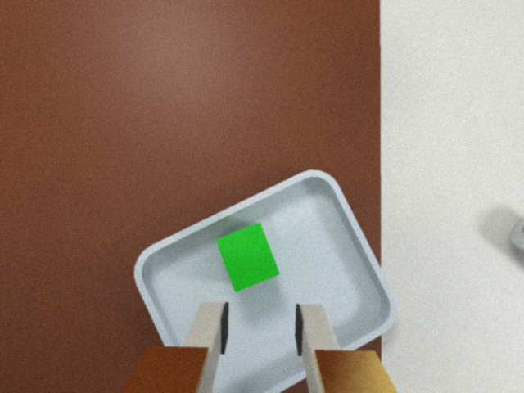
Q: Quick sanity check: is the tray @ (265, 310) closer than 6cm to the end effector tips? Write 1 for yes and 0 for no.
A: 0
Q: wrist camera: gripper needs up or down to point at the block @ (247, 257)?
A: up
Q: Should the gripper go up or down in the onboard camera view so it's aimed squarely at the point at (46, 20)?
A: up
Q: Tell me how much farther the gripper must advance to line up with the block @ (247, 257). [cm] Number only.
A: 4.6
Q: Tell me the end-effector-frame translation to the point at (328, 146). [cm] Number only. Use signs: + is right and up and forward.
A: +5.2, +8.9, +10.8
